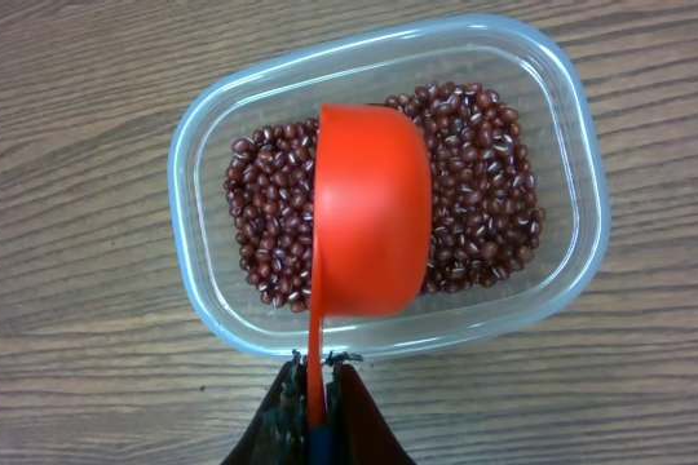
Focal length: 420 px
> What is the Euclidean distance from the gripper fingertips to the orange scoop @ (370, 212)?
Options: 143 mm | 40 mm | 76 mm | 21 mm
40 mm
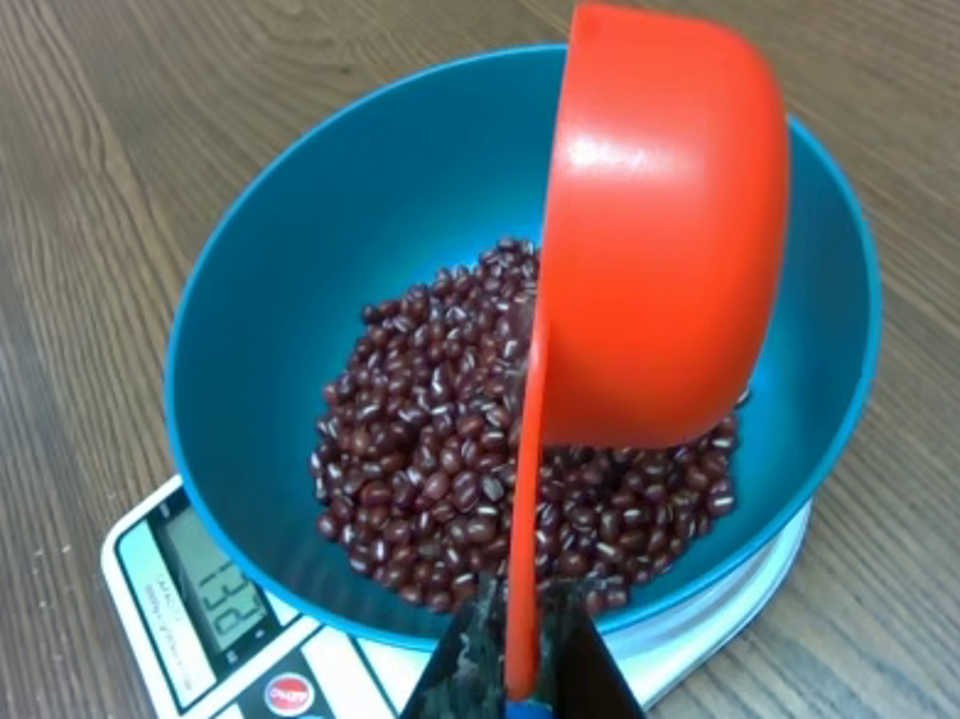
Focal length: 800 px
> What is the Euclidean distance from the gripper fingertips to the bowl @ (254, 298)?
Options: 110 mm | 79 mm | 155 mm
155 mm
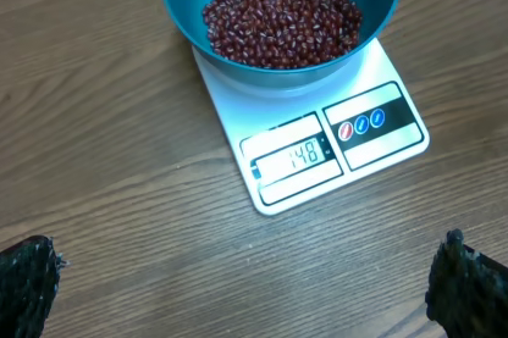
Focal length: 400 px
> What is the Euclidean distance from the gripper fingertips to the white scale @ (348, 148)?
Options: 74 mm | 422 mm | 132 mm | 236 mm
236 mm
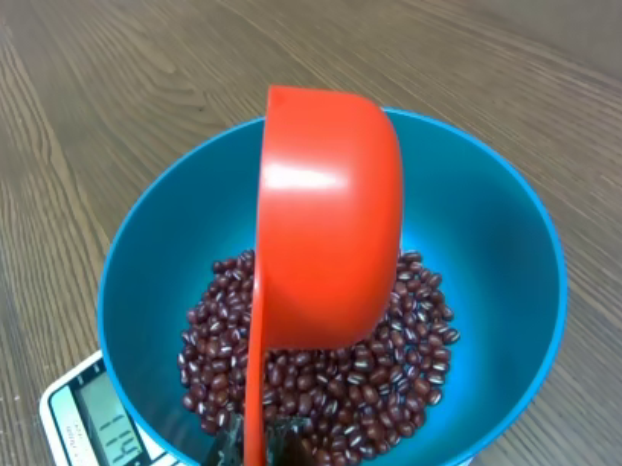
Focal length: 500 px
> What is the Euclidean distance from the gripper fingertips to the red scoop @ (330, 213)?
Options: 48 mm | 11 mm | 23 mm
48 mm
